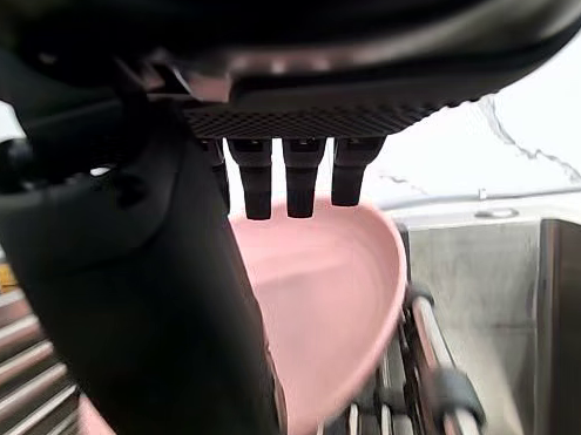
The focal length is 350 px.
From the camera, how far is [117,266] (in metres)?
0.05

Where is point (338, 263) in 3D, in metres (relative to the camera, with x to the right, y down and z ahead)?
(0.029, 0.028, 0.215)

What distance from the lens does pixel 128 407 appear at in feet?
0.20

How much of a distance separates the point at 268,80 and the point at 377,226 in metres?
0.16

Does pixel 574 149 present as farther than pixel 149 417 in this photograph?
Yes

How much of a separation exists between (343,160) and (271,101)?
7.2 centimetres

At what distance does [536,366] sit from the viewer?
9.27 inches

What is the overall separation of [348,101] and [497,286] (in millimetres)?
233

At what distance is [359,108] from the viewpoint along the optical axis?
0.07 m

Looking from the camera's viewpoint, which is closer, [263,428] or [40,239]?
[40,239]

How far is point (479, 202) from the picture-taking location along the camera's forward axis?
365 millimetres

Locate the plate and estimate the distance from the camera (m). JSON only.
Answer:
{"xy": [325, 287], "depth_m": 0.211}

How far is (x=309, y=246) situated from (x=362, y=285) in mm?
50

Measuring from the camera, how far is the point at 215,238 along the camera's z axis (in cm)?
6.0

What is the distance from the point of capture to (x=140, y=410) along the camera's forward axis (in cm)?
6.2

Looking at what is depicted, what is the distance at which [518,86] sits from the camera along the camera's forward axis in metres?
0.35

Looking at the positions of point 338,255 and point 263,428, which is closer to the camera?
point 263,428

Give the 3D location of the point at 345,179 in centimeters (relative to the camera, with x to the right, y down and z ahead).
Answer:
(2.2, -1.5, 14.7)
